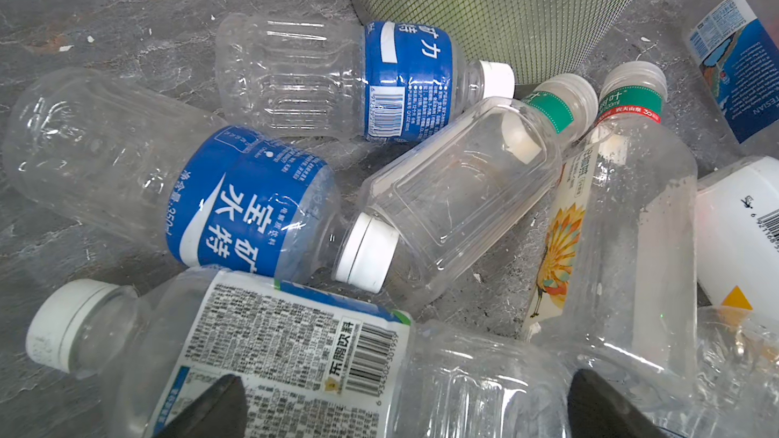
Which wording, farther from or closer to, turns 'the white barcode label located at (x=386, y=109) is ___ the lens than the white printed label located at (x=315, y=357)' into a correct statement?
Answer: Farther from
Which answer, right or left, is the true side of the gripper where the white-labelled bottle located at (x=622, y=328) sits in the camera view?
Answer: Right
If the white barcode label located at (x=386, y=109) were pushed straight toward the white-labelled bottle located at (x=622, y=328), which way would it move from the camera's view, left or right?
Answer: Right
